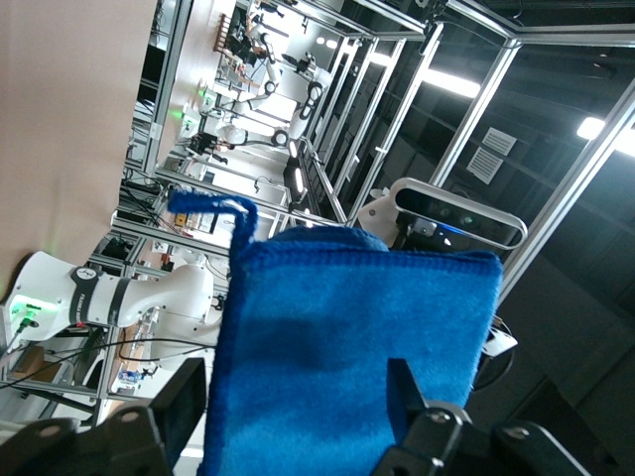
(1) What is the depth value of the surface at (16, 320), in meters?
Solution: 0.829 m.
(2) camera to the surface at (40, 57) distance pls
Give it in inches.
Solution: 25.0 in.
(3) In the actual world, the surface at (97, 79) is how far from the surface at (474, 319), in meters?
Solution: 1.043 m.
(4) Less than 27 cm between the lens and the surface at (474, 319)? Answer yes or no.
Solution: Yes.
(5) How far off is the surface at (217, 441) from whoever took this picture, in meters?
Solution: 0.145 m.
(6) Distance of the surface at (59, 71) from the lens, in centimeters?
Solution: 71.4 cm.
